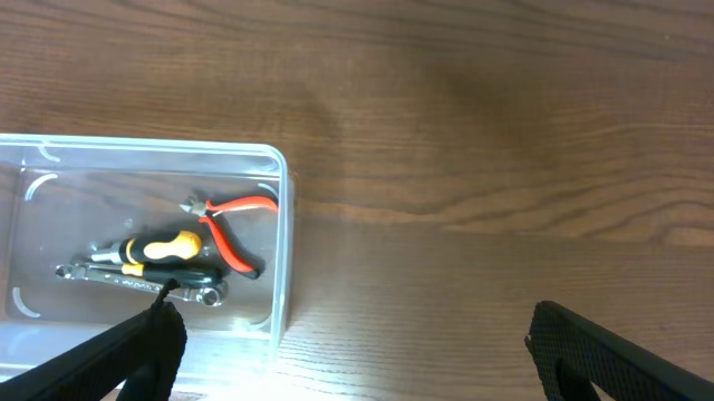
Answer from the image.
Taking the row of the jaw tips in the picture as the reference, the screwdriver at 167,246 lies above it.
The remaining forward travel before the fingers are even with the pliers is 10.2 in.
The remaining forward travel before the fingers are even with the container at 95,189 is 10.7 in.
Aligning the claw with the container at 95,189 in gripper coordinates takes 10.8 in left and 3.0 in down.
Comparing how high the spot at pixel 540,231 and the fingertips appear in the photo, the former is higher.
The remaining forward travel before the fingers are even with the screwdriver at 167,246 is 8.7 in.
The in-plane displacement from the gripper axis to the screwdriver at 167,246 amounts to 7.0 in left and 4.5 in down.
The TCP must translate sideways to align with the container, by 10.8 in left.
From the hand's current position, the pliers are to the left.
